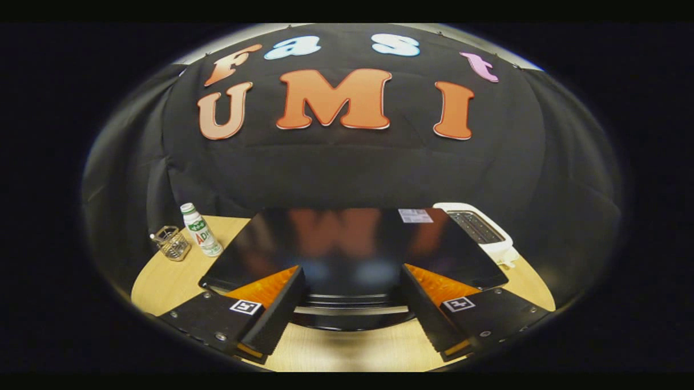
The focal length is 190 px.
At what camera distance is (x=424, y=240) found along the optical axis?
22.8 centimetres

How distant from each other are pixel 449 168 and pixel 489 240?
50.0 centimetres

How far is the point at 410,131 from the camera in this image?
648 mm

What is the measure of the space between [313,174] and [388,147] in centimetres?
31.7

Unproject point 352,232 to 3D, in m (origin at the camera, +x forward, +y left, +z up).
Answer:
(0.252, -0.008, -0.059)

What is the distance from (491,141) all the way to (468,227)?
1.977 feet

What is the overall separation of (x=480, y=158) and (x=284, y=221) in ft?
2.677

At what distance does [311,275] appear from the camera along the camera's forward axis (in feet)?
0.563

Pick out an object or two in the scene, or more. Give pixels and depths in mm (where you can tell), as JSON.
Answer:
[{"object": "wooden table", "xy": [164, 280]}, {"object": "toaster oven", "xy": [352, 238], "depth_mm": 239}, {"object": "dark curved handle bar", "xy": [352, 319]}, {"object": "white slot toaster", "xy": [484, 229], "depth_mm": 315}, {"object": "green cap", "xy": [186, 208]}, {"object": "small glass cup", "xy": [173, 243]}]

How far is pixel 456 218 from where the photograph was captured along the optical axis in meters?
0.371

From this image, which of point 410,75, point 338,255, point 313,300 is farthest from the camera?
point 410,75

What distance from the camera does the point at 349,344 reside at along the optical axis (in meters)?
0.210

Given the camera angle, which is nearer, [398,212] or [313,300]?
[313,300]

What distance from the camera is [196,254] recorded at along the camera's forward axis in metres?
0.404

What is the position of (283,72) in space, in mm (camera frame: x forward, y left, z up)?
(564, 261, 578)

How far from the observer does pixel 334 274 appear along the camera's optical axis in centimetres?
17.4

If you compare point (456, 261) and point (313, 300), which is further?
point (456, 261)

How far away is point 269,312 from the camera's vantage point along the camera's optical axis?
73mm
